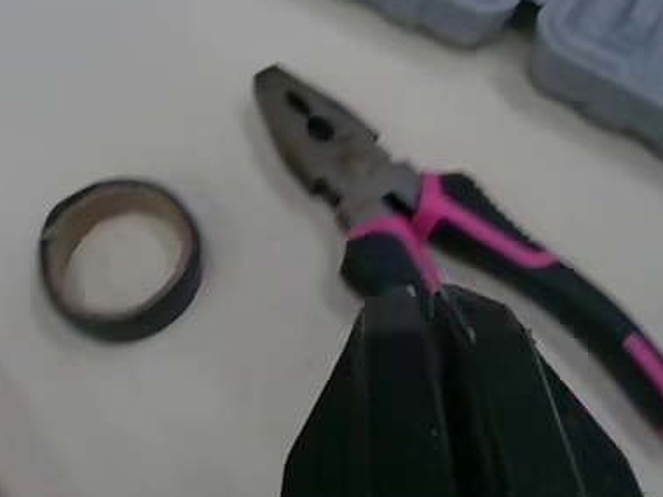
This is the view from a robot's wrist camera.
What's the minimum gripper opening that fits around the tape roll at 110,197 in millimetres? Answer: 41 mm
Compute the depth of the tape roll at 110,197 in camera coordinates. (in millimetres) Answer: 189 mm
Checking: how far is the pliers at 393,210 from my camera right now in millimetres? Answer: 191 mm
